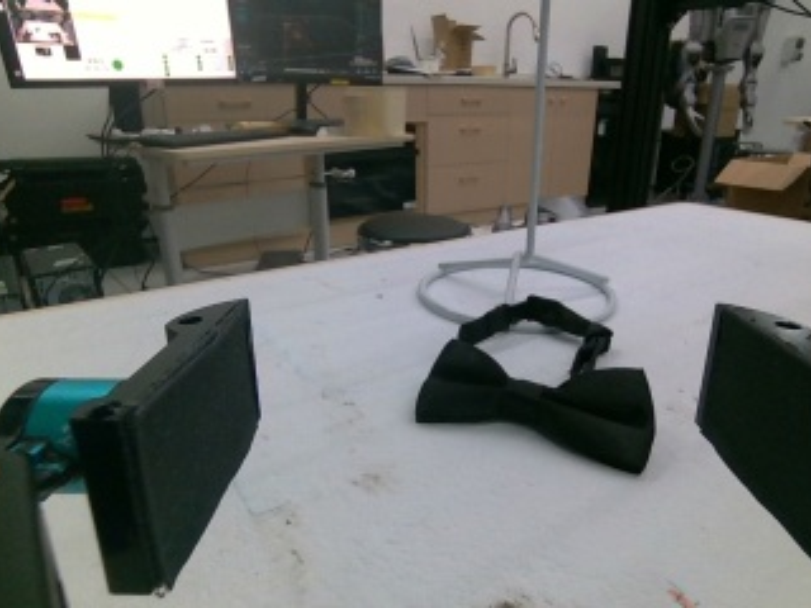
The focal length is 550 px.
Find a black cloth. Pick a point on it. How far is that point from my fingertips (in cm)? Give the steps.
Where the fingertips would meet: pixel (470, 340), depth ≈ 11.4 cm
Black cloth: pixel (591, 414), depth ≈ 22.4 cm
Ahead = object depth − fingertip depth = 22.4 − 11.4 = 11.0 cm
Right of the fingertips ≈ 5.9 cm
Down from the fingertips ≈ 3.8 cm
Straight-line distance = √(ahead² + right² + down²) = √(11.0² + 5.9² + 3.8²) = 13.0 cm
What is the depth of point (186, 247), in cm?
180.6
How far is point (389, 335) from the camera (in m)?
0.326
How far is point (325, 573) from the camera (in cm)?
16.5
